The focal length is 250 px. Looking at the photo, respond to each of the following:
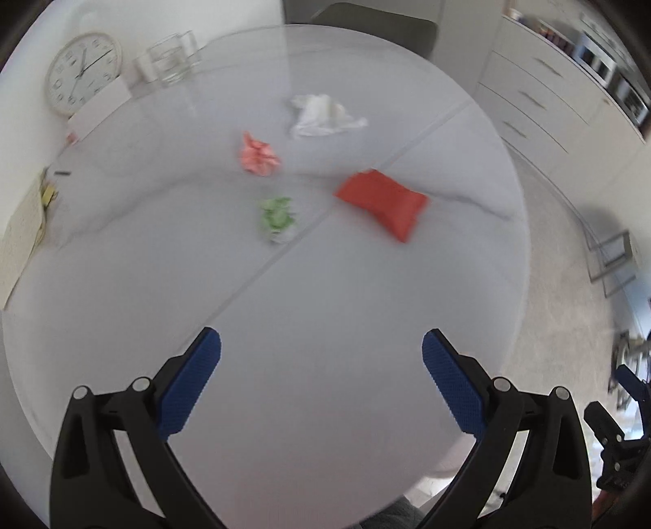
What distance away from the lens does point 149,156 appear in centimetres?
29.4

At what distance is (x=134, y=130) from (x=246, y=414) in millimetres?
512

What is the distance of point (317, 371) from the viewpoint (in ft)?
0.623

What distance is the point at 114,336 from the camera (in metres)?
0.199

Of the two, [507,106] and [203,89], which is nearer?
[203,89]

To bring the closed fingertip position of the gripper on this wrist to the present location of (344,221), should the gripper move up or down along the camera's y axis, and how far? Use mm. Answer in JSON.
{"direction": "up", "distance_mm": 76}

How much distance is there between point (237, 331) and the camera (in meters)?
0.203

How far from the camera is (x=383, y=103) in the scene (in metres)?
0.312

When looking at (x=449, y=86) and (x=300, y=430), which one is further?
(x=449, y=86)

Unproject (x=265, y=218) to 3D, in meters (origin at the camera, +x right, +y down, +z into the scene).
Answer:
(-0.055, -0.046, 0.241)

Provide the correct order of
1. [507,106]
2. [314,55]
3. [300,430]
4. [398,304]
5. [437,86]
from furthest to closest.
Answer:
1. [507,106]
2. [314,55]
3. [437,86]
4. [398,304]
5. [300,430]

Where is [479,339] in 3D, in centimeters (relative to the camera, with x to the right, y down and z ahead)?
(14.8, 6.9, 19.2)

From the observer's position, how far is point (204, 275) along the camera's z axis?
0.222 m

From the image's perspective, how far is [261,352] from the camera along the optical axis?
0.196 m

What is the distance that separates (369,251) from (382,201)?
4.8cm

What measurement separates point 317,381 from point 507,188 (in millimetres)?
327

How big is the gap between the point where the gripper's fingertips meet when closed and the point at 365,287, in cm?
9.4

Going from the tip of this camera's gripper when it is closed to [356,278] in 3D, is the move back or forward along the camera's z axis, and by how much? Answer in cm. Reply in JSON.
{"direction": "forward", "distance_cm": 8.6}

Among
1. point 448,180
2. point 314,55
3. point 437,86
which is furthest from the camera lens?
point 314,55

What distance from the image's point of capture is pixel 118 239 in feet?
0.796

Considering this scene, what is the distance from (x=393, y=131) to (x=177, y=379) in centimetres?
33.8

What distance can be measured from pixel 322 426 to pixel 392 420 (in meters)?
0.058

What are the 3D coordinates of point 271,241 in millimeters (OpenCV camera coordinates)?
(-46, -23, 232)

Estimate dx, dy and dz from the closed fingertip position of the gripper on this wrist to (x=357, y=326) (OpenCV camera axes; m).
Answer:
(0.031, 0.016, 0.072)

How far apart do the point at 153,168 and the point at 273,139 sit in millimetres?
182

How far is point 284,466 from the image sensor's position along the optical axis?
0.523ft

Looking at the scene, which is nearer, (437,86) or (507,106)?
(437,86)
